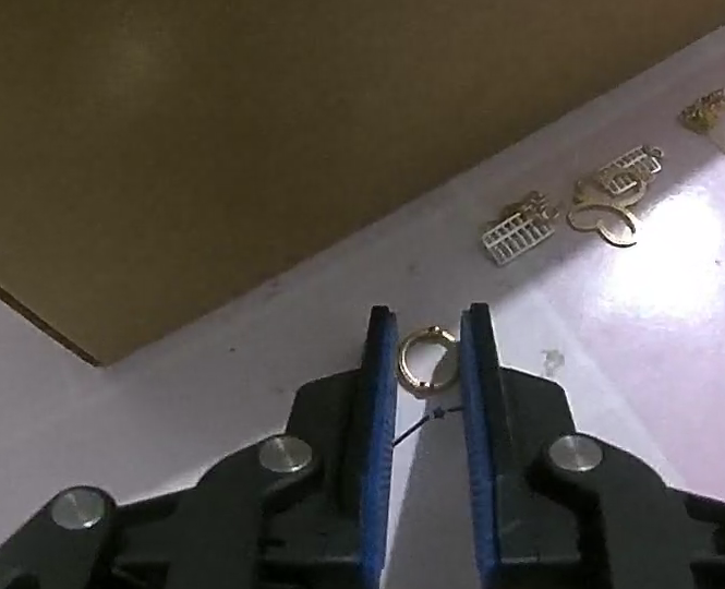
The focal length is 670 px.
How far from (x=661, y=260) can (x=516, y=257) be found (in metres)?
0.032

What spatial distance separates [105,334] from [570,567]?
0.312 feet

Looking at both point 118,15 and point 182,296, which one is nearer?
point 118,15

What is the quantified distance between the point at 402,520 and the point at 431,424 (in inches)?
0.76

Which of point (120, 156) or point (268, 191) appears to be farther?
point (268, 191)

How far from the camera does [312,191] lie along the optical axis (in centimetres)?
12.0

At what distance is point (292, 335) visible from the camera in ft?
0.447

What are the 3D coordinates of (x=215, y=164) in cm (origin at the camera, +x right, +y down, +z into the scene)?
(-2.3, -1.9, 9.9)

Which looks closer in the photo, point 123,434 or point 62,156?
point 62,156

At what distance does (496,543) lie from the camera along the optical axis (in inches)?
2.82

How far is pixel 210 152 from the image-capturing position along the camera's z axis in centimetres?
9.6

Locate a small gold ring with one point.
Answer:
[427, 349]

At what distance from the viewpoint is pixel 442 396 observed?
0.422 ft

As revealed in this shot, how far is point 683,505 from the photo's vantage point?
69 mm

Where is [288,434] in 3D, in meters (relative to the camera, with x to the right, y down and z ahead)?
(-0.011, 0.020, 0.095)

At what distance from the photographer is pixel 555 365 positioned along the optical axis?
0.128 m

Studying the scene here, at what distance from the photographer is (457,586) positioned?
114mm
